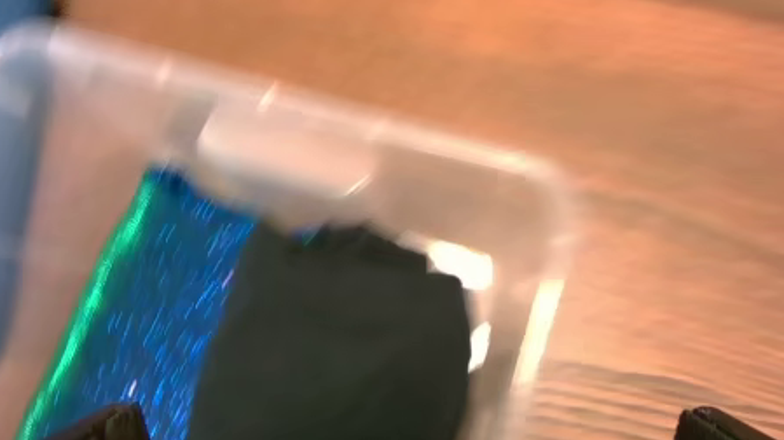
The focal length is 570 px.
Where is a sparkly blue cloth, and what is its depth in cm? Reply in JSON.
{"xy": [147, 315], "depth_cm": 32.9}
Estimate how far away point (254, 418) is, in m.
0.258
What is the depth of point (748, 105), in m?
0.368
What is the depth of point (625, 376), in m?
0.329
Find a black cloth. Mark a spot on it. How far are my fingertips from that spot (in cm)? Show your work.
Where the fingertips would meet: at (407, 436), depth: about 9.5 cm
Black cloth: at (334, 372), depth: about 25.9 cm
Ahead = object depth - fingertip depth = 25.9 - 9.5 = 16.4 cm
Right of the fingertips: about -3.4 cm
Down from the fingertips: about 3.1 cm
Total distance = sqrt(ahead^2 + right^2 + down^2) = sqrt(16.4^2 + (-3.4)^2 + 3.1^2) = 17.0 cm
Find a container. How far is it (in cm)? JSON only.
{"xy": [48, 88], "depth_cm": 27.5}
